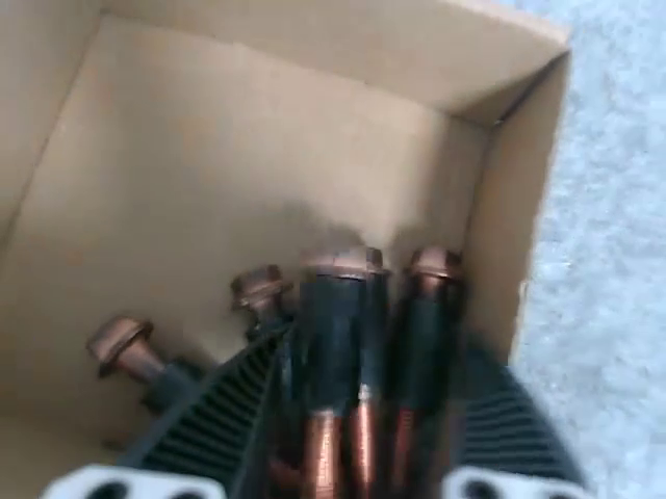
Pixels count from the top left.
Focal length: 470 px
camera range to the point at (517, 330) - 112 millimetres.
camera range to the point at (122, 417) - 149 millimetres.
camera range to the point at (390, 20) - 133 millimetres.
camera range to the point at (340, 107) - 171 millimetres.
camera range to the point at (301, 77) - 171 millimetres.
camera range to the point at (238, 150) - 166 millimetres.
